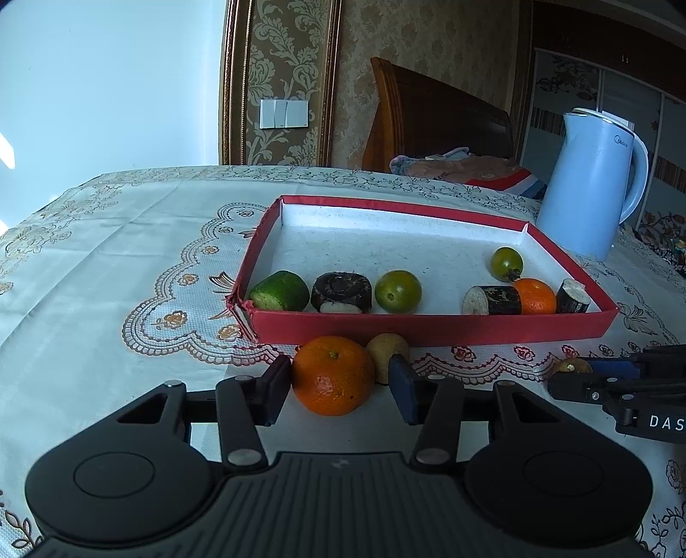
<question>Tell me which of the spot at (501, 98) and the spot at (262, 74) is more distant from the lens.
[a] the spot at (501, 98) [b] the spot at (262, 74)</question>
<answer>a</answer>
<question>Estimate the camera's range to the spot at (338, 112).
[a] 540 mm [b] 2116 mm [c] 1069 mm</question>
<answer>c</answer>
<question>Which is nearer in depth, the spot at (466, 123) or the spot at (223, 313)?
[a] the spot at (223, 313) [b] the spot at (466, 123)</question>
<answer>a</answer>
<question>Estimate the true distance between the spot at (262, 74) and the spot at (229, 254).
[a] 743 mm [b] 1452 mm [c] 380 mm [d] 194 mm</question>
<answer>a</answer>
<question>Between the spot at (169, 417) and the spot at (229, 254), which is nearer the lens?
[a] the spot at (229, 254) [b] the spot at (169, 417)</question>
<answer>b</answer>
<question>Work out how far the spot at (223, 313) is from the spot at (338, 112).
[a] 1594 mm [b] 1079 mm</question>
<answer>b</answer>
